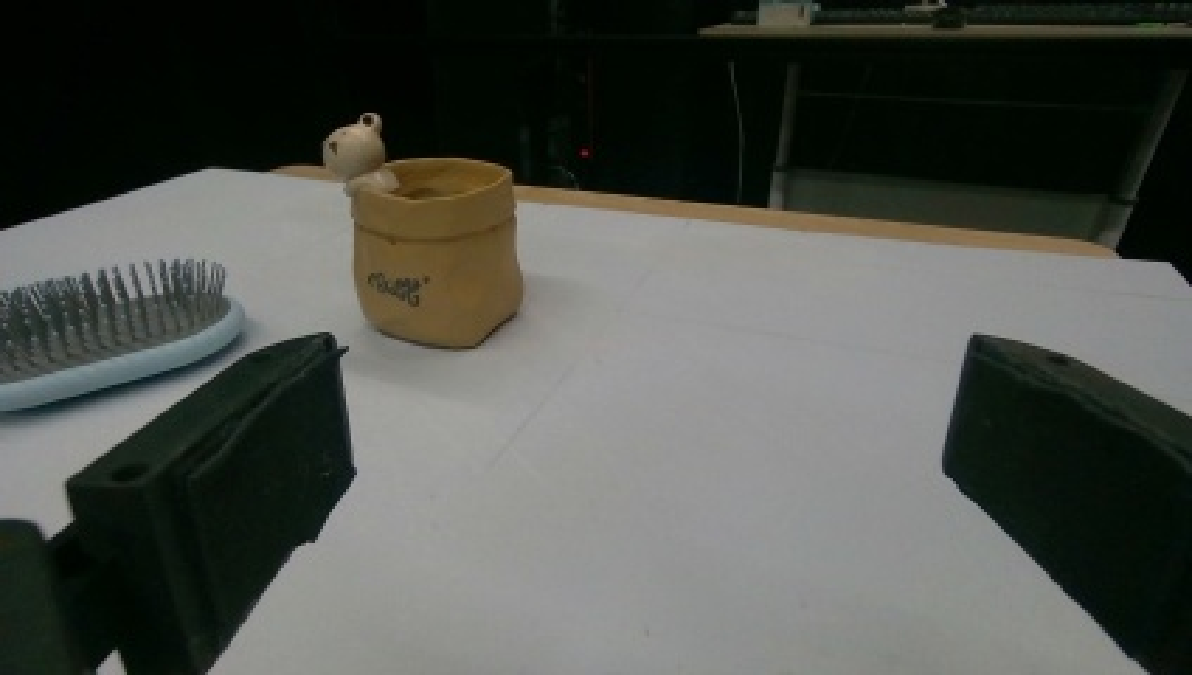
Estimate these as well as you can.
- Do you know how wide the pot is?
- It's about 7.8 cm across.
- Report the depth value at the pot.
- That's 27.6 cm.
